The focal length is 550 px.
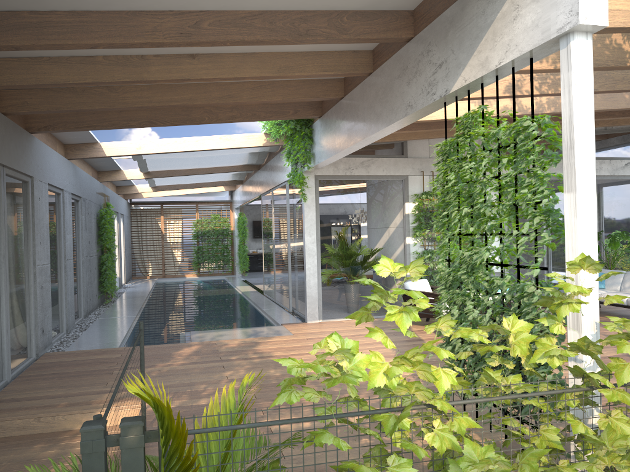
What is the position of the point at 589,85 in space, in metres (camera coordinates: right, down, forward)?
(1.58, -0.87, 3.14)

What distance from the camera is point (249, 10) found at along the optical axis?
4764 millimetres

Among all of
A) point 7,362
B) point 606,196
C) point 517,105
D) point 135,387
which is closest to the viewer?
point 135,387

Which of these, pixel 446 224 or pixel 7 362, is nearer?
pixel 446 224

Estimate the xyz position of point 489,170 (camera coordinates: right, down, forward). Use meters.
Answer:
(1.31, -0.49, 4.11)

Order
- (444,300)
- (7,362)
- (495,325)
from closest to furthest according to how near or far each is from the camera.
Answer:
(495,325), (444,300), (7,362)

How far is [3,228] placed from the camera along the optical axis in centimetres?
620

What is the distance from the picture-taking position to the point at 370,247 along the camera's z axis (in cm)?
1012

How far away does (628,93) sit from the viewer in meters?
8.76

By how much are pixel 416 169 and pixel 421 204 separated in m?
0.68

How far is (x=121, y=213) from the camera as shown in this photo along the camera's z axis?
18615 millimetres

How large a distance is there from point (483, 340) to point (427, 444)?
184 cm

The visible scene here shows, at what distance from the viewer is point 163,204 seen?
22245mm

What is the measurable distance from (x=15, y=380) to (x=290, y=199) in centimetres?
644

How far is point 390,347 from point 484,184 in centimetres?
233

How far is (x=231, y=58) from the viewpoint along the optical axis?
19.2ft

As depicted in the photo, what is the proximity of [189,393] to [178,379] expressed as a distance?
1.96 feet

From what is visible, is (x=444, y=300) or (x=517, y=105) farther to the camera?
(x=517, y=105)

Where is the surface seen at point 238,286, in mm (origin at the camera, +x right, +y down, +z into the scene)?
(-2460, 1630, 17519)

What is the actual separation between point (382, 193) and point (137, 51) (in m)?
5.69

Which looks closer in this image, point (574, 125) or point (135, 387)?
point (135, 387)

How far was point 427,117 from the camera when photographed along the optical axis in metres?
7.92

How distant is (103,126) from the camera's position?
25.3 feet
